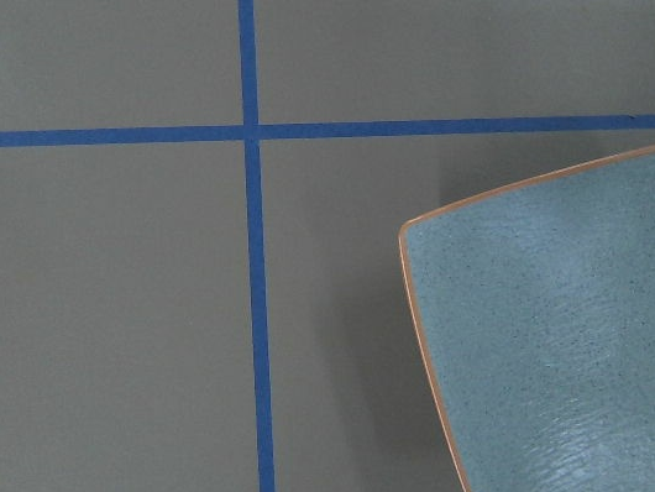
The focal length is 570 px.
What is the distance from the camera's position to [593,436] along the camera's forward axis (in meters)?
0.342

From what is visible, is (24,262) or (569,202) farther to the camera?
(24,262)

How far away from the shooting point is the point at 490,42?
405 millimetres

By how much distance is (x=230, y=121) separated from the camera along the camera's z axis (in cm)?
38.8

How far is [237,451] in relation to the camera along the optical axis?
37.9 centimetres

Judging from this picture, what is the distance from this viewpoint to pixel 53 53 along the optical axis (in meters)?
0.381

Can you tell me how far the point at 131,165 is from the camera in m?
0.382

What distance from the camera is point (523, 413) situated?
0.341m

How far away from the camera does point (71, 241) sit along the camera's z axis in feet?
1.235

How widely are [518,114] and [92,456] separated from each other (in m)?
0.368

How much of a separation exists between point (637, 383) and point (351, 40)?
0.289m

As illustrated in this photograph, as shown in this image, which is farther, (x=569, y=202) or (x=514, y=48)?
(x=514, y=48)

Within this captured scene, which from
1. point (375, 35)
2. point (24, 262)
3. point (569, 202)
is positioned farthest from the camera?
point (375, 35)

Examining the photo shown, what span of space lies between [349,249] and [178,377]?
14.1 centimetres

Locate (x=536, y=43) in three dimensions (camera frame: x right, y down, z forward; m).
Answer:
(0.149, -0.144, 0.407)

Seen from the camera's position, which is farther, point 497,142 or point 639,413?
point 497,142

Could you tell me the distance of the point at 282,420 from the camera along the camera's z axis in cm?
38.2

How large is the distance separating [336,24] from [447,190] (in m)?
0.138

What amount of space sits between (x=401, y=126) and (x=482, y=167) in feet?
0.209

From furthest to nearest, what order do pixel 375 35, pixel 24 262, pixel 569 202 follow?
pixel 375 35 → pixel 24 262 → pixel 569 202

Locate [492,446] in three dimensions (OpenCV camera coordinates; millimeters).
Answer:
(96, 117, 333)

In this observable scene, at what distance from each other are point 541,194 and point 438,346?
10.9 cm

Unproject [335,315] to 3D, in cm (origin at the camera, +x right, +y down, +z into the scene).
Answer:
(0.5, 4.7, 38.7)
